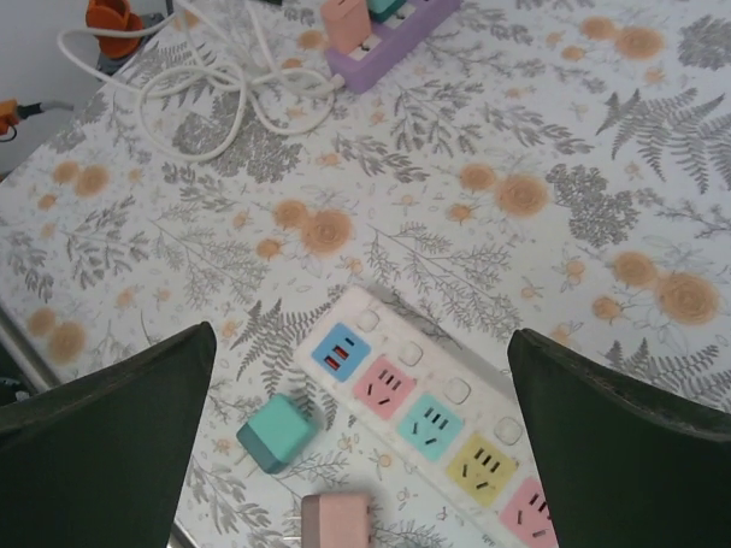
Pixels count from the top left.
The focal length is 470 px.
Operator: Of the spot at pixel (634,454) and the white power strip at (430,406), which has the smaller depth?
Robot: It looks like the spot at pixel (634,454) is nearer.
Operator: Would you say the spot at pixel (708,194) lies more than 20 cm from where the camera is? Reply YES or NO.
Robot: YES.
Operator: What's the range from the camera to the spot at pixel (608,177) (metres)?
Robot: It's 0.396 m away.
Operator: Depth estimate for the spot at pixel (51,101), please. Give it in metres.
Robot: It's 0.605 m away.
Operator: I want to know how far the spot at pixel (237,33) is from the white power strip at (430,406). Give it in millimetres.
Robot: My estimate is 483 mm.
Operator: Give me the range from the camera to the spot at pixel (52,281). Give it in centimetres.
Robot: Looks like 47.4 cm.
